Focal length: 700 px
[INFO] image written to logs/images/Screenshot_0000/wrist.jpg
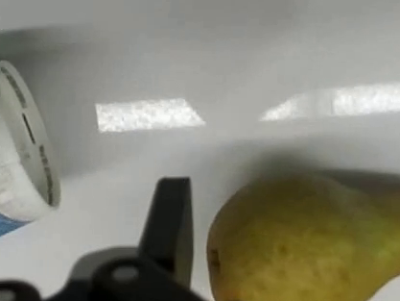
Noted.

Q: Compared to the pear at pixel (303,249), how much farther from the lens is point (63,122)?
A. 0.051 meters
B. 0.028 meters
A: A. 0.051 meters
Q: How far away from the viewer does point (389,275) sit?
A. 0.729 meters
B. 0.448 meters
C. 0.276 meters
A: C. 0.276 meters
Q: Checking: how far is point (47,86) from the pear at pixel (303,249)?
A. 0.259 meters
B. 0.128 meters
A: B. 0.128 meters
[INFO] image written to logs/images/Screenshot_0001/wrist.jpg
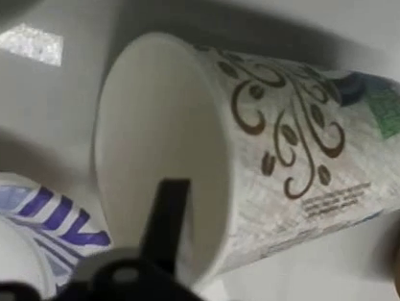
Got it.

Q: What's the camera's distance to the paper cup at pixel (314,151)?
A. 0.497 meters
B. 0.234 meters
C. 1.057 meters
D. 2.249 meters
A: B. 0.234 meters
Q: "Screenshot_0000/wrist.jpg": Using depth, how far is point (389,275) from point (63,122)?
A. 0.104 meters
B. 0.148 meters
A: B. 0.148 meters
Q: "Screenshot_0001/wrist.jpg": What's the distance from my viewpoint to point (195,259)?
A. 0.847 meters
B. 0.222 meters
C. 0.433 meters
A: B. 0.222 meters
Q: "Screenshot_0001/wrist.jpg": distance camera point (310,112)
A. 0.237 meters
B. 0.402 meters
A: A. 0.237 meters
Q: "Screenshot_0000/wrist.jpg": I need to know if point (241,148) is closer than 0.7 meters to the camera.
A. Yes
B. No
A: A. Yes
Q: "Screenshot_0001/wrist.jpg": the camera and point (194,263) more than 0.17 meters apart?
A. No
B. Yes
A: B. Yes
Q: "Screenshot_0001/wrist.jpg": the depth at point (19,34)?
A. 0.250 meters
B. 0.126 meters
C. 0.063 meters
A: A. 0.250 meters
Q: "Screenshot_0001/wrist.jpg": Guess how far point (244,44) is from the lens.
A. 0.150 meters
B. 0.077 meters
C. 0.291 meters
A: C. 0.291 meters
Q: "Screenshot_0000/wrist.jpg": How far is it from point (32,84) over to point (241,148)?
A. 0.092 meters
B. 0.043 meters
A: A. 0.092 meters
